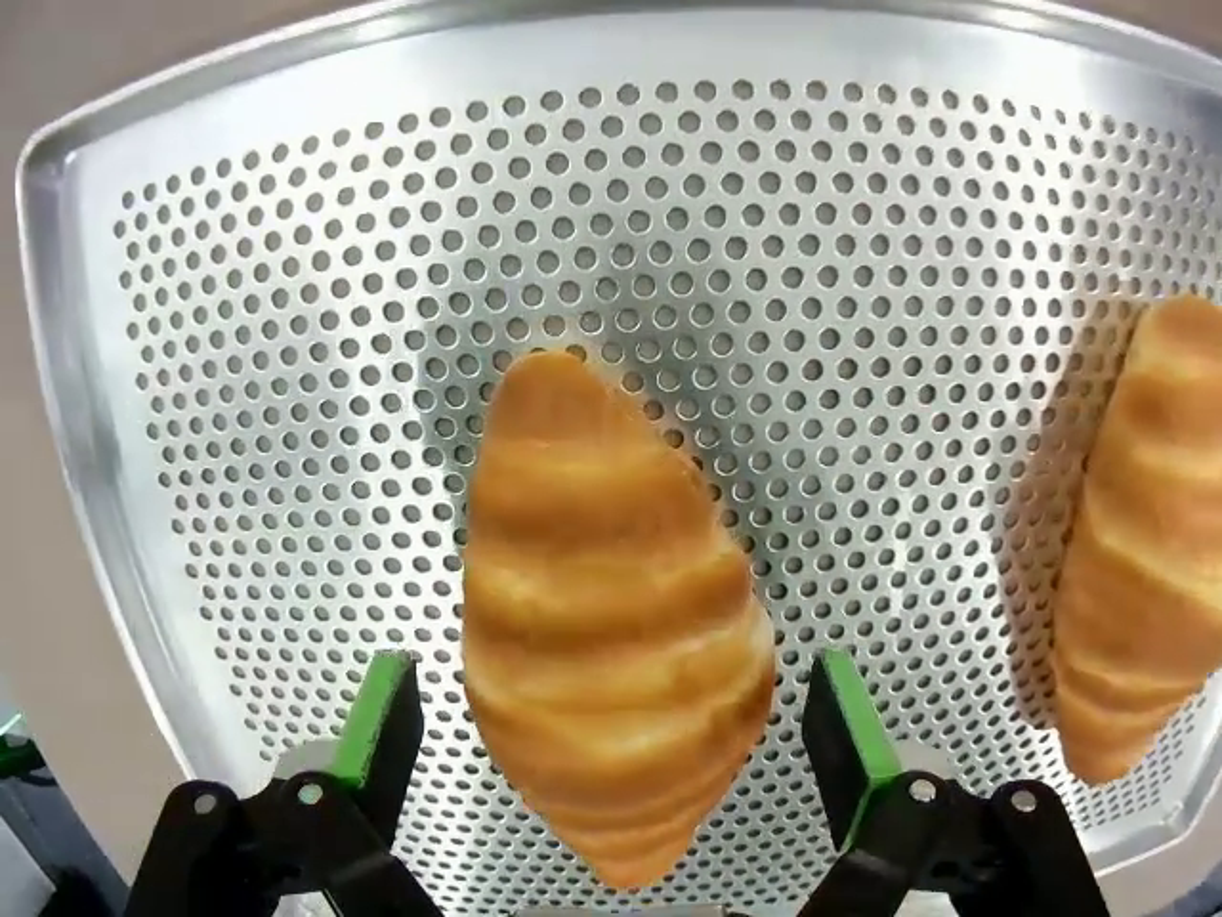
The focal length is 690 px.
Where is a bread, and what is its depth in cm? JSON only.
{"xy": [617, 631], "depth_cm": 12.7}
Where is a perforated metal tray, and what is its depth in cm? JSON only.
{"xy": [863, 243], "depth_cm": 14.0}
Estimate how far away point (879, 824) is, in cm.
8.1
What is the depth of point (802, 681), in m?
0.179
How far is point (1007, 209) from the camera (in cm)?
13.5
